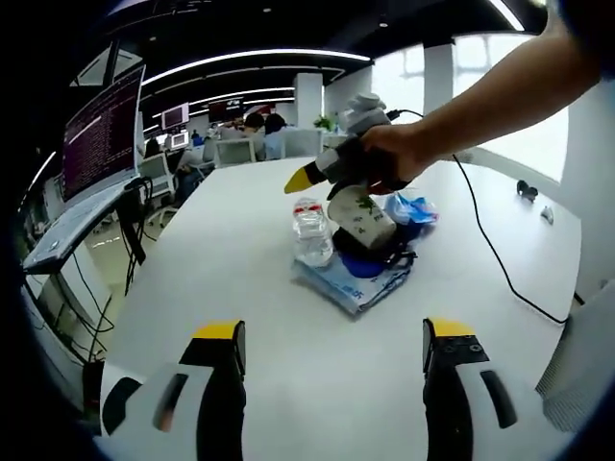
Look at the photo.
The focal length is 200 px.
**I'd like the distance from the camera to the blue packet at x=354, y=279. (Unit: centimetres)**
I'd estimate 24.8 centimeters.

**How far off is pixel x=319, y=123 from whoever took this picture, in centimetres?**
Pixel x=319, y=123 sits about 333.3 centimeters away.

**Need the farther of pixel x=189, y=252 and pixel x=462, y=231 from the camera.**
Pixel x=462, y=231 is farther.

